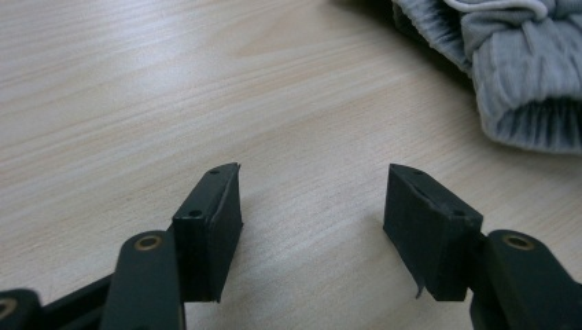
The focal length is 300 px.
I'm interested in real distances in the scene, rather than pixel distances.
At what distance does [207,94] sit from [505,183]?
13.7 cm

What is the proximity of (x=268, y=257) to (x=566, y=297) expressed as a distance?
77 millimetres

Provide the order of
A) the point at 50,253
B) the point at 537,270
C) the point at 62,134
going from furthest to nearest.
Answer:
the point at 62,134 → the point at 50,253 → the point at 537,270

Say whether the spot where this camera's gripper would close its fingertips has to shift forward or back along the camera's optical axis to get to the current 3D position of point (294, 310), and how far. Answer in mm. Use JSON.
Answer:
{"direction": "back", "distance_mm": 19}

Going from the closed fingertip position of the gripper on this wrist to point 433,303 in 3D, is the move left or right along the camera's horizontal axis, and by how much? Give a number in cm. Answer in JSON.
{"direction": "right", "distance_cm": 3.7}

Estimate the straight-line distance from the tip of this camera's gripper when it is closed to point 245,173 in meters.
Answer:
0.029

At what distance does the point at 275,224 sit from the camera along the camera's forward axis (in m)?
0.109

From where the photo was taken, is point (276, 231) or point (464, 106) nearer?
point (276, 231)

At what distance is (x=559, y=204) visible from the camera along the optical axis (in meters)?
0.119

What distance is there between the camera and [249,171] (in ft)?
0.396

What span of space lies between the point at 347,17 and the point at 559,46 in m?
0.104

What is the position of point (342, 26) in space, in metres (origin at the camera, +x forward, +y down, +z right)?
(0.174, -0.081, 0.030)

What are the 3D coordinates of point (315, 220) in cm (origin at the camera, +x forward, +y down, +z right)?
(11.1, 2.1, 0.9)

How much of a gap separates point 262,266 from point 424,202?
0.187ft

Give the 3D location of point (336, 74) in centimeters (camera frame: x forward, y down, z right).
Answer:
(15.3, -4.6, 2.3)

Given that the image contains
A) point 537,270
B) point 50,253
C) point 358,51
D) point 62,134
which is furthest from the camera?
point 358,51

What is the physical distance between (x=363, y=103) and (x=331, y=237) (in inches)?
2.69

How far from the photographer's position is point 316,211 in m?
0.113

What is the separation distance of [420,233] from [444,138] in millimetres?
75

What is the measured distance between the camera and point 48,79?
0.469ft

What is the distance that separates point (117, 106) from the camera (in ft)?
0.445

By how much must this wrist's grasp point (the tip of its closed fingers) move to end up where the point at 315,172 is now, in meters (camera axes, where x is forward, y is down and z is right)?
(0.008, -0.005, 0.000)

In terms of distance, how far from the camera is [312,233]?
0.108 metres

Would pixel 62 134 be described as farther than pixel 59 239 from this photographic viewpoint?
Yes

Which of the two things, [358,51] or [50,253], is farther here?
[358,51]

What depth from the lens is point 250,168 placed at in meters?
0.122

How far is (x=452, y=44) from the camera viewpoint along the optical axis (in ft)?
0.486
